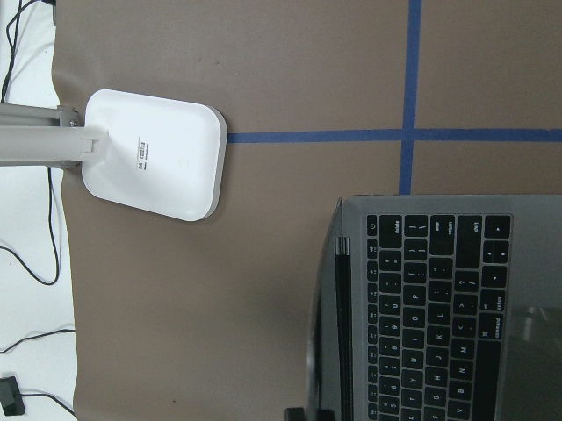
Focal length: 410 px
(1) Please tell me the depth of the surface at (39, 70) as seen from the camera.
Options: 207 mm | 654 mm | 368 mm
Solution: 654 mm
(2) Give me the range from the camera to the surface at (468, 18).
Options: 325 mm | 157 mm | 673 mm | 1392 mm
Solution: 325 mm
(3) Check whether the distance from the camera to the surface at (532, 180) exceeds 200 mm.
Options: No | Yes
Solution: Yes
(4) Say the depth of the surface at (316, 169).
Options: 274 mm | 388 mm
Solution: 388 mm
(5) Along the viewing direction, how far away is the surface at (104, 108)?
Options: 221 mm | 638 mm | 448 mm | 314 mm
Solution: 448 mm
